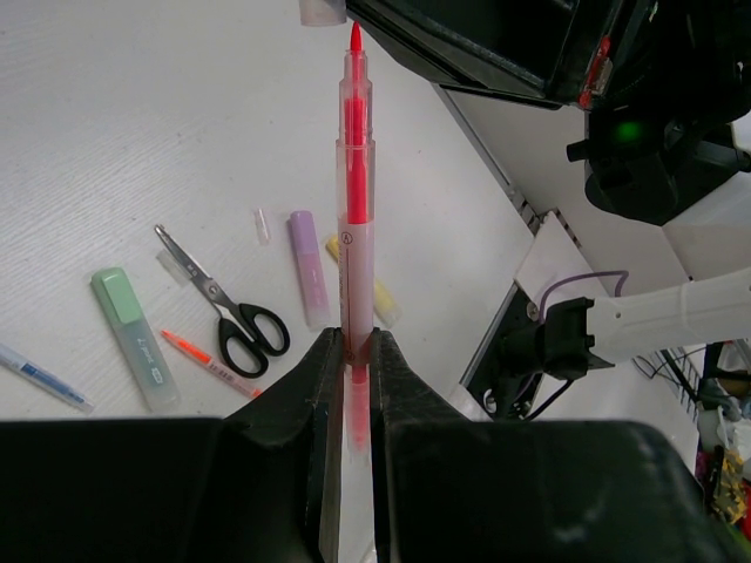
Q1. Okay, the pink highlighter seen at (300, 219) versus the thin orange pen seen at (191, 351): which one's closer to the camera?
A1. The thin orange pen.

Q2. Let me know the depth of the green highlighter seen at (110, 284).
A2. Approx. 346 millimeters.

Q3. Actual length of the green highlighter seen at (110, 284), please.
A3. Approx. 119 millimeters.

